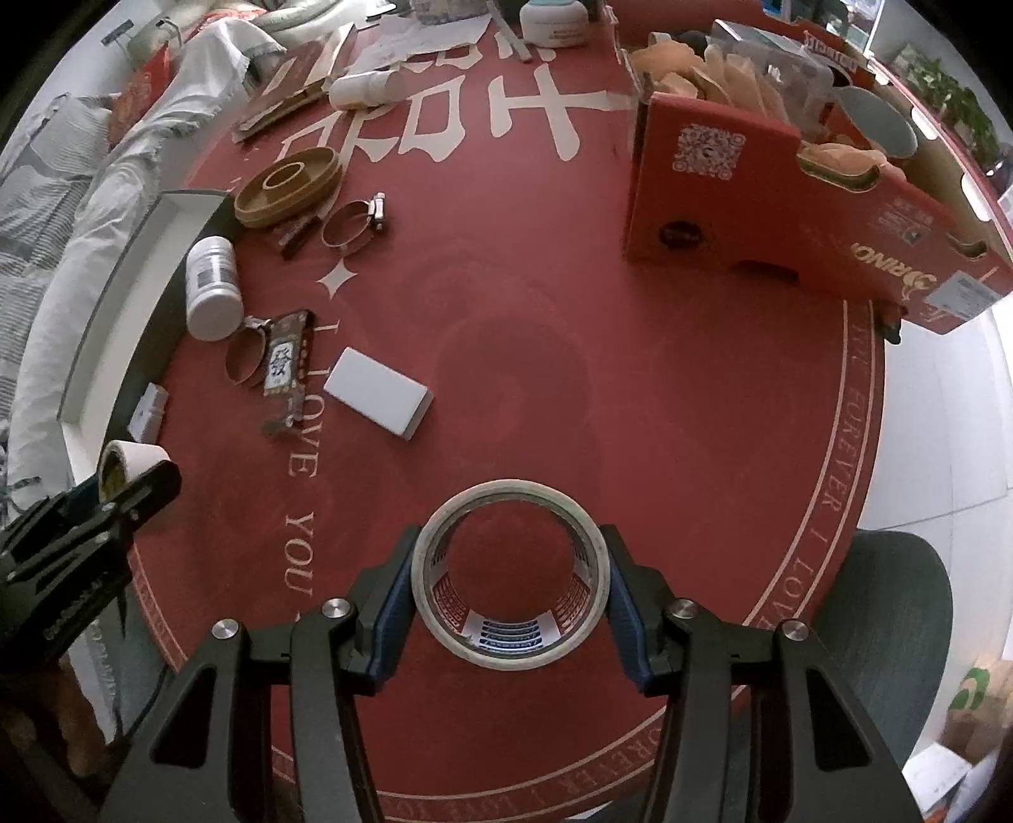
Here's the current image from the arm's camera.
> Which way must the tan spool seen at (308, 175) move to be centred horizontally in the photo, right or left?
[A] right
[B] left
A
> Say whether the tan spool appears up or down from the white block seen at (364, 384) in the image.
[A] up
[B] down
A
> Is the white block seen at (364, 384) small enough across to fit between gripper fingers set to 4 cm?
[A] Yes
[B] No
A
